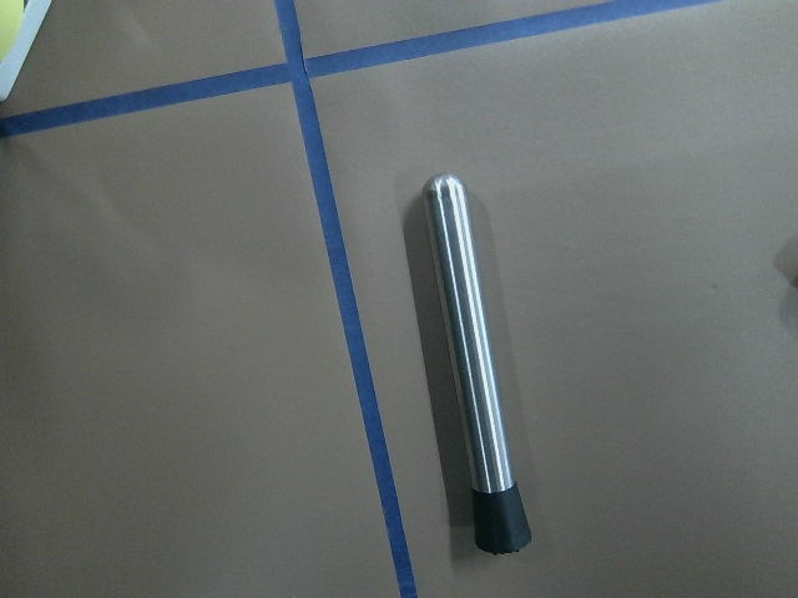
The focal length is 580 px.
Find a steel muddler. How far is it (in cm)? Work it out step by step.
Location: (475, 375)
Edge pixels: (434, 178), (506, 553)
Apparent size = sqrt((506 - 434)**2 + (553 - 178)**2) = 382 px
Actual size ~ 20.8 cm
Distance = focal length * actual size / apparent size = 580 * 20.8 / 382 = 31.6 cm
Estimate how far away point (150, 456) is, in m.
0.327
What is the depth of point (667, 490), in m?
0.346
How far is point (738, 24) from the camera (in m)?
0.311
